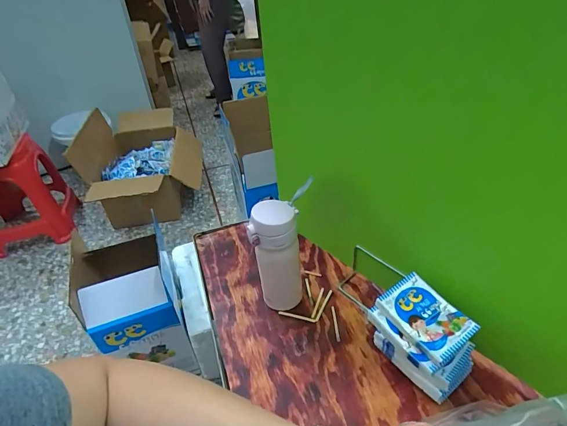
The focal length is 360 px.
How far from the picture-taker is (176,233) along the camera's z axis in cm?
173.6

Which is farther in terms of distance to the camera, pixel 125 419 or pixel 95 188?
pixel 95 188

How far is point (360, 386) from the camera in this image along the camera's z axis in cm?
50.1

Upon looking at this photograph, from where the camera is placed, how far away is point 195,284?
114.5cm

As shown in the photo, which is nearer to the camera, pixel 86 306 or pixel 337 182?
pixel 86 306

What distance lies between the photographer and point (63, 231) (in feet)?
5.701

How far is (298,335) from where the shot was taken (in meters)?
0.566

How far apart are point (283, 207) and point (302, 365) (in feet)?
0.778

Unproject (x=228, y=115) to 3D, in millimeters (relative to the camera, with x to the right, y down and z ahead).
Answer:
(-167, -297, 1089)

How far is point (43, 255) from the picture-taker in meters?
1.679

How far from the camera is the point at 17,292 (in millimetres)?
1521

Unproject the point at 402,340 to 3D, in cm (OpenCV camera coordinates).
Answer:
(15.4, 16.5, 46.1)

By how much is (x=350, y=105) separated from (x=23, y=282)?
5.157ft

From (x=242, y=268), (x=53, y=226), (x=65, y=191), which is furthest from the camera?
(x=65, y=191)

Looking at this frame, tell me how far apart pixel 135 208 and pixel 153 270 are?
80.1cm

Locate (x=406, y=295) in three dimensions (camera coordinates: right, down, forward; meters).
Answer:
(0.164, 0.110, 0.477)

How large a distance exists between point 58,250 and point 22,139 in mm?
566

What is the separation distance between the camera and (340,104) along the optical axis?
2.733ft

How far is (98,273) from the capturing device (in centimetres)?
104.6

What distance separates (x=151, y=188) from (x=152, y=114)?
926 millimetres

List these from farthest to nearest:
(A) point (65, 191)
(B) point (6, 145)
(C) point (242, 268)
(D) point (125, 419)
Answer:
(A) point (65, 191)
(B) point (6, 145)
(C) point (242, 268)
(D) point (125, 419)

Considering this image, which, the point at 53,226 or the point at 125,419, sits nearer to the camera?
the point at 125,419

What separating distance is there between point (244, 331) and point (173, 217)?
1.264 meters
